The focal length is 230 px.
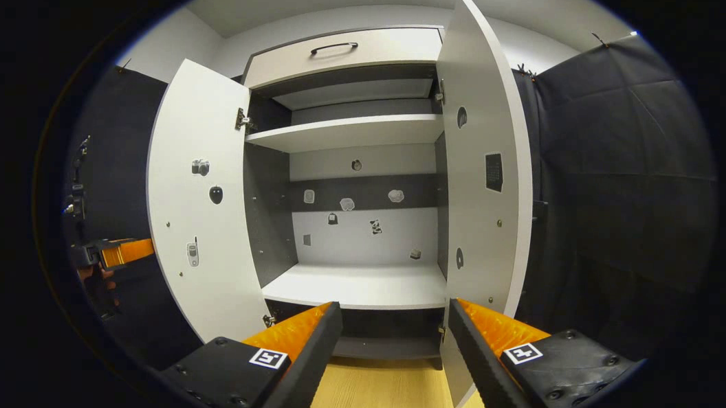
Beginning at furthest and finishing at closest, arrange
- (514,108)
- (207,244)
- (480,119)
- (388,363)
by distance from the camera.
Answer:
(388,363) > (207,244) > (480,119) > (514,108)

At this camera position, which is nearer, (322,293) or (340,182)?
(322,293)

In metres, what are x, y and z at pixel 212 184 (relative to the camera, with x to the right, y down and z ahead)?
(-0.297, -0.043, 0.358)

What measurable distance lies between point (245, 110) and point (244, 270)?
421mm

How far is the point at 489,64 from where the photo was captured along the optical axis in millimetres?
151

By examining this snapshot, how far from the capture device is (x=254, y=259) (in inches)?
19.45

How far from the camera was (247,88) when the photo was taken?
1.379 ft

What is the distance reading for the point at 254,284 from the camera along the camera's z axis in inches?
18.03

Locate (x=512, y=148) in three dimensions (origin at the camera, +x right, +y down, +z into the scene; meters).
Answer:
(0.124, -0.055, 0.149)

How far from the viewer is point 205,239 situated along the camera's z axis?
0.327 metres

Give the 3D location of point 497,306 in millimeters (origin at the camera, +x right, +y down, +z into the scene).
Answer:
(134, 120, 172)

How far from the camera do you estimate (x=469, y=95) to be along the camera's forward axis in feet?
0.756

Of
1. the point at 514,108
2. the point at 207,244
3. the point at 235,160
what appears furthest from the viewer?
the point at 235,160

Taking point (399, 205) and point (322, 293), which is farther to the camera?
point (399, 205)

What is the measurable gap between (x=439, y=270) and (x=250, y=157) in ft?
2.133

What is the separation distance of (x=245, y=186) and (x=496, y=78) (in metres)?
0.532

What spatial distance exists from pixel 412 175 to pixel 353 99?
13.53 inches

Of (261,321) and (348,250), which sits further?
(348,250)

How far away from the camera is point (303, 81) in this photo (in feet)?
1.486

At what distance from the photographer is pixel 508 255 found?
0.533ft

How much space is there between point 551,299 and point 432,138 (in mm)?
982

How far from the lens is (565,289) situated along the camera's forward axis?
577 millimetres

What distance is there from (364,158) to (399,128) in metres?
0.256
